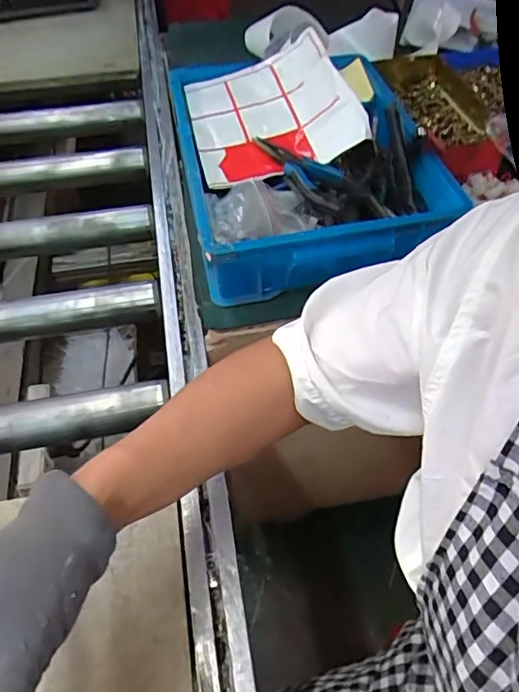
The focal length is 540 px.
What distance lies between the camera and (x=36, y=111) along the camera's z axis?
0.904 m

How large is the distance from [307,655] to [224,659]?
29.22 inches

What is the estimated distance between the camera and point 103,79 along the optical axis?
3.284 feet

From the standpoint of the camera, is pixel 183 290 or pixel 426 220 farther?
pixel 183 290

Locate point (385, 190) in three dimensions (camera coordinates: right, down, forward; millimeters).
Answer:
(148, -184, 632)

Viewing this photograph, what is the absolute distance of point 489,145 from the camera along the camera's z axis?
2.139 feet

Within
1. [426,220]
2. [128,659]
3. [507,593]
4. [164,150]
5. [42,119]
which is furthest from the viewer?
[42,119]

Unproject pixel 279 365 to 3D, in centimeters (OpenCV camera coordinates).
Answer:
(1.5, 1.5, 41.0)

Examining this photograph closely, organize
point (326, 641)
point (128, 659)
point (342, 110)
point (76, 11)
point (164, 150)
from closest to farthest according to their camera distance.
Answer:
point (128, 659)
point (342, 110)
point (164, 150)
point (326, 641)
point (76, 11)

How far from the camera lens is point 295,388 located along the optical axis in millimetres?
410

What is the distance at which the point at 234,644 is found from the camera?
38.9 centimetres

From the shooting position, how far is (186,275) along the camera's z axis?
62.7 cm

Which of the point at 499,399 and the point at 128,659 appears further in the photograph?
the point at 128,659

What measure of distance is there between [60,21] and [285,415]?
1.181m

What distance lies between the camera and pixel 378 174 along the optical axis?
2.105 feet

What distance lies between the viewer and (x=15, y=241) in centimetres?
71.4

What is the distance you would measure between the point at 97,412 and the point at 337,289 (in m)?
0.280

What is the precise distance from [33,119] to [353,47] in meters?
0.543

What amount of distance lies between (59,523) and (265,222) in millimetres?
365

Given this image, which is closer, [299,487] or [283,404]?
[283,404]

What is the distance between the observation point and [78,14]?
120.9cm

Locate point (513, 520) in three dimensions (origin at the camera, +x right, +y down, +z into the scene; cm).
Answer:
(12.7, 8.7, 26.7)

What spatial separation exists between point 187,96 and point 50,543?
2.040 feet
